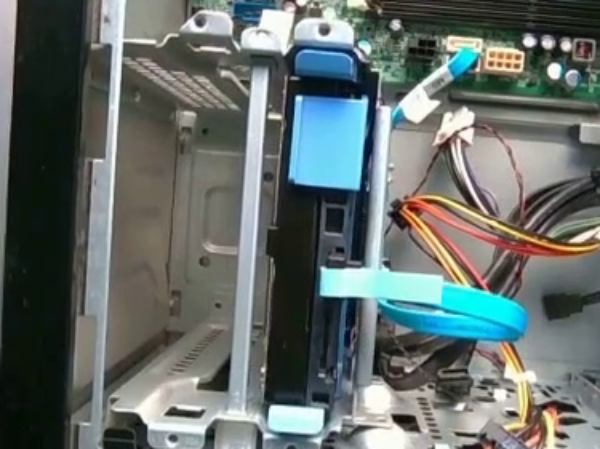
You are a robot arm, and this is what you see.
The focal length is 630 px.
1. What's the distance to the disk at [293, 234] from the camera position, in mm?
Around 193 mm
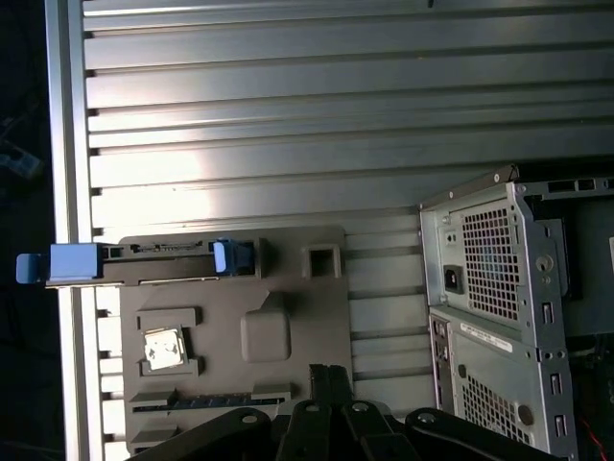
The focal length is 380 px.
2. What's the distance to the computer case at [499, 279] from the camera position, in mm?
Around 261 mm
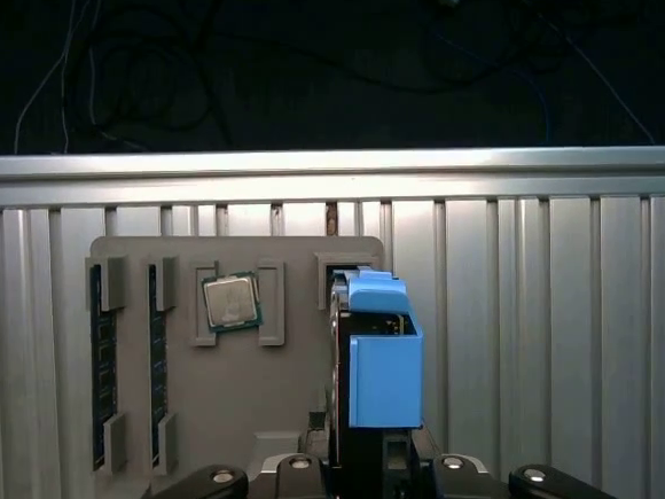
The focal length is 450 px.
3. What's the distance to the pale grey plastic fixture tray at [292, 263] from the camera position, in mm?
Around 328 mm
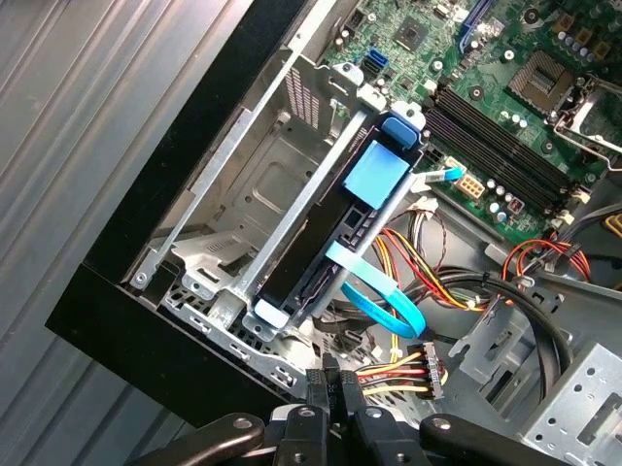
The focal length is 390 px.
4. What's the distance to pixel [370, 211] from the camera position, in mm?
Around 188 mm
